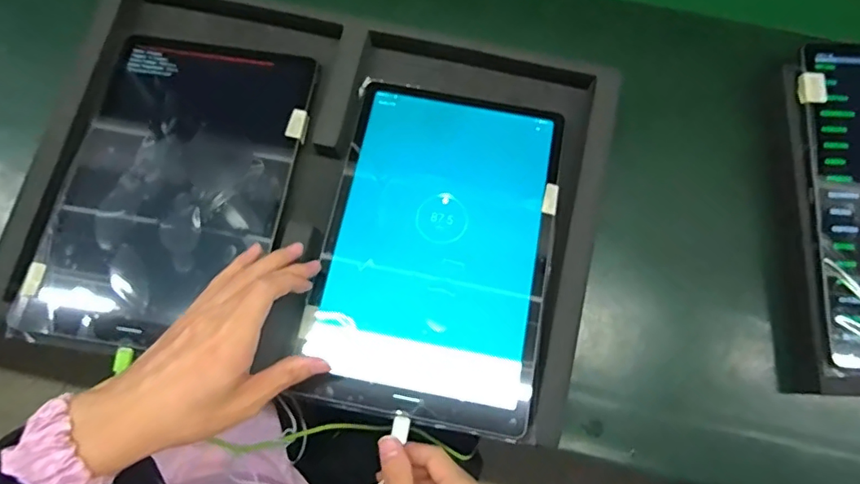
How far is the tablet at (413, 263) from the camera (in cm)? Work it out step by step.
Endpoints: (476, 102), (420, 422)
True size ≈ 24.6 cm
Size in pixels = √((476 - 420)² + (422 - 102)²) = 325 px
Focal length ≈ 540 px
Depth = focal length × true size / size in pixels = 540 × 24.6 / 325 = 40.9 cm
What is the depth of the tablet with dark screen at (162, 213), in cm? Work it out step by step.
Endpoints: (193, 45), (111, 350)
True size ≈ 24.4 cm
Size in pixels = √((193 - 111)² + (350 - 45)²) = 316 px
Depth = focal length × true size / size in pixels = 540 × 24.4 / 316 = 41.7 cm
